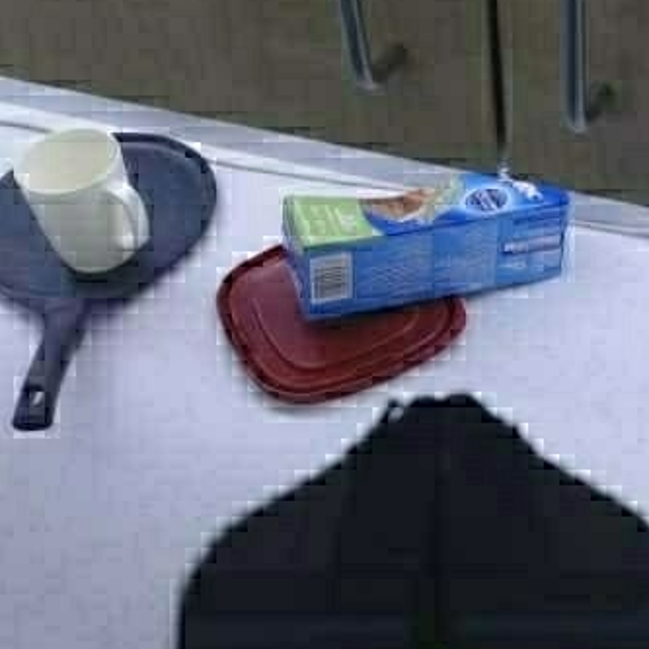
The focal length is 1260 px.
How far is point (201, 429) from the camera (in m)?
0.786
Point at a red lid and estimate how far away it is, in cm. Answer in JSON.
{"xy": [303, 361], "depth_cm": 80.6}
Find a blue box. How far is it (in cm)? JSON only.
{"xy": [470, 234], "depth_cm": 79.9}
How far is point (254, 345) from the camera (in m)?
0.817
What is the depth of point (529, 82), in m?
0.418
